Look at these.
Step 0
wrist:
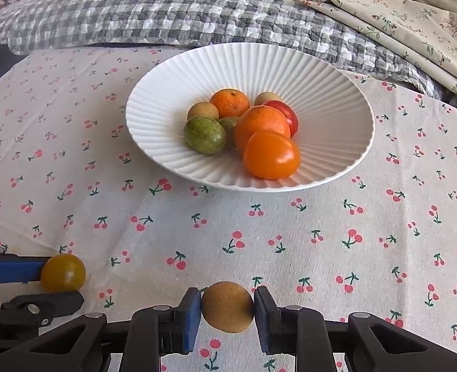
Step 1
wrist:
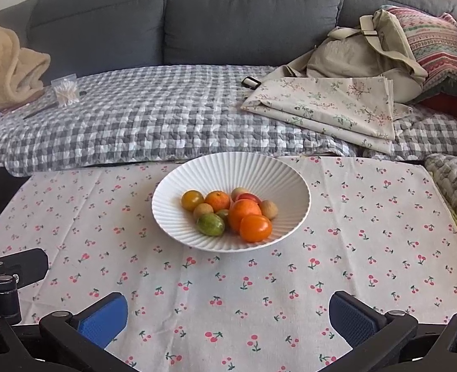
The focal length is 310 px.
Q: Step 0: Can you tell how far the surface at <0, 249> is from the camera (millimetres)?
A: 153 millimeters
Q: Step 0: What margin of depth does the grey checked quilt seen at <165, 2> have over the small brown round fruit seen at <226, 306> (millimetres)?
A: 284 millimeters
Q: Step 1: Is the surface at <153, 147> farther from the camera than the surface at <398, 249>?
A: Yes
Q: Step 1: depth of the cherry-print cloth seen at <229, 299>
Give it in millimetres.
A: 330 millimeters
